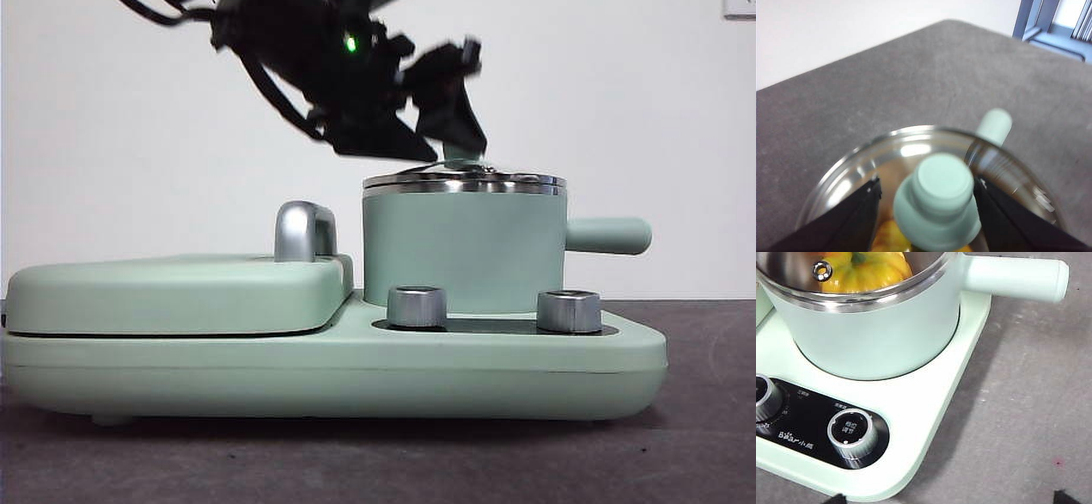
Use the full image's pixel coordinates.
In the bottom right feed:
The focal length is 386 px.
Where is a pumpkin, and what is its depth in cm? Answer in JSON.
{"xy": [863, 265], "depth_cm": 31.6}
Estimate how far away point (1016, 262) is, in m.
0.295
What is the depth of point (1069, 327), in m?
0.418
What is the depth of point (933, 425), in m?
0.303
